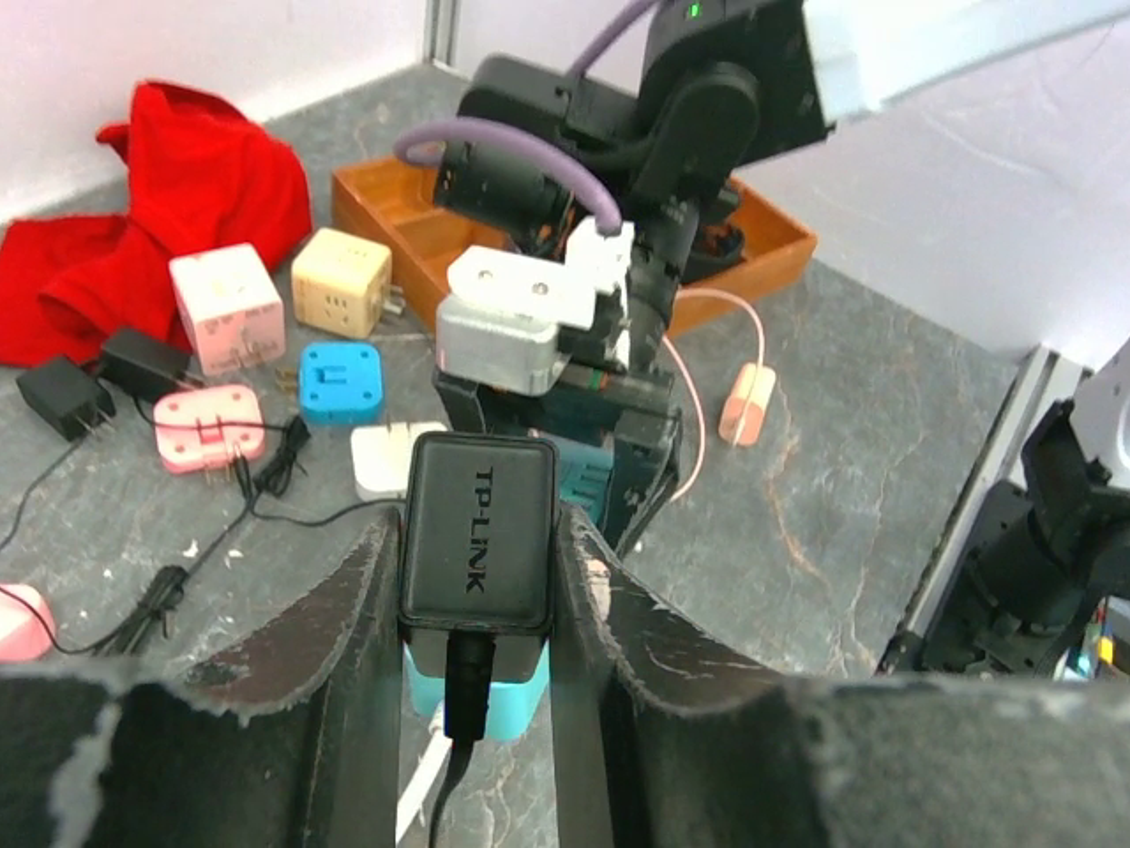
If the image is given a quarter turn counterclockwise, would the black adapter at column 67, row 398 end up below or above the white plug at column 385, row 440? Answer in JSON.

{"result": "below"}

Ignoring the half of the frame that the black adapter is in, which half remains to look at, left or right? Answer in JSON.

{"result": "right"}

